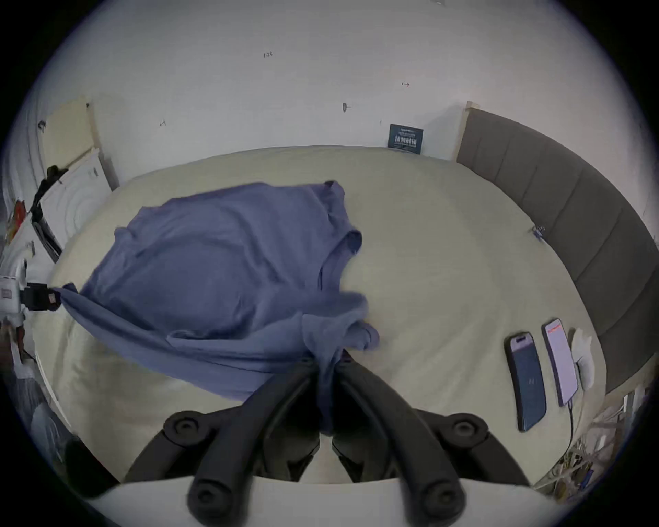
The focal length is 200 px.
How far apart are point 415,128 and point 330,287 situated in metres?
0.949

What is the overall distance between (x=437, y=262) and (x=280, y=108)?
0.895 m

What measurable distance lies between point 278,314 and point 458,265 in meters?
0.291

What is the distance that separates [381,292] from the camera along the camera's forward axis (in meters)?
0.255

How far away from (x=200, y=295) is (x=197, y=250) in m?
0.095

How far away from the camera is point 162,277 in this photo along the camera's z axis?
9.60 inches

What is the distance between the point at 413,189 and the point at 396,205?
11.4 centimetres

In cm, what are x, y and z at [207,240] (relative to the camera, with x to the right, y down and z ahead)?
(-21.4, -4.1, 29.6)

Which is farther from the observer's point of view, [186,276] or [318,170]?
[318,170]

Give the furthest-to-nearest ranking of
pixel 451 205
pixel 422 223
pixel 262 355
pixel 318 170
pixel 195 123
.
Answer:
pixel 195 123 > pixel 318 170 > pixel 451 205 > pixel 422 223 > pixel 262 355

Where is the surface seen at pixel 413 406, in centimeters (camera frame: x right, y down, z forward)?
(9.0, 15.2, 16.0)

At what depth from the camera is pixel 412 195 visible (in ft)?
1.426

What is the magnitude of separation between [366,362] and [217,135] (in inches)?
43.26

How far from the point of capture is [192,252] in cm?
27.9

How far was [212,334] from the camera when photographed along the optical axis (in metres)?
0.198

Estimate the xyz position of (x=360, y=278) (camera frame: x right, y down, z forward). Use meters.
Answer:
(0.043, 0.021, 0.269)

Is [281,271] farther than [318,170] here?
No

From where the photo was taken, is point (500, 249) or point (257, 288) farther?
point (500, 249)

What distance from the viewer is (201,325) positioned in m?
0.204

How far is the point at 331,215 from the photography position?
32.5 cm

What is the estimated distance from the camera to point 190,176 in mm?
584

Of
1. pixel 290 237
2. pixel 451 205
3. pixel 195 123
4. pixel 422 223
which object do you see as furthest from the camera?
pixel 195 123

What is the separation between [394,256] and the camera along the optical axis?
0.978 feet
